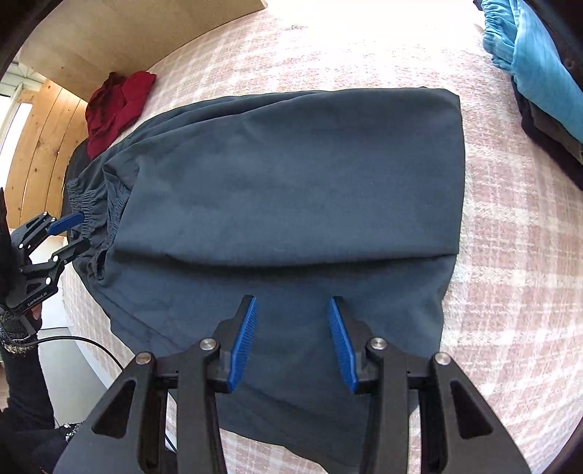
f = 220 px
How far is the spot at (236, 132) from where the picture was taken? In centimetres, please. Roughly is fine.
Answer:
roughly 15 cm
What's the distance from my viewpoint to the spot at (301, 430)? In centimetres, please. Roughly is fine.
Answer:
roughly 12 cm
What is the depth value of the spot at (474, 151)? In centimetres, please. Roughly is fine.
Answer:
roughly 10 cm
Identify the one closer to the camera: the spot at (434, 208) or the spot at (215, 245).
Answer:
the spot at (434, 208)
What's the distance to the spot at (191, 272) from the camera position? In centimetres, please. Roughly is fine.
Answer:
roughly 16 cm
What's the range from the camera to the spot at (328, 344)? In centimetres, please. Roughly is fine.
Answer:
roughly 12 cm
Any idea how far the spot at (236, 132) is from the spot at (434, 208)? In centimetres, please. Roughly is fine.
Answer:
roughly 14 cm
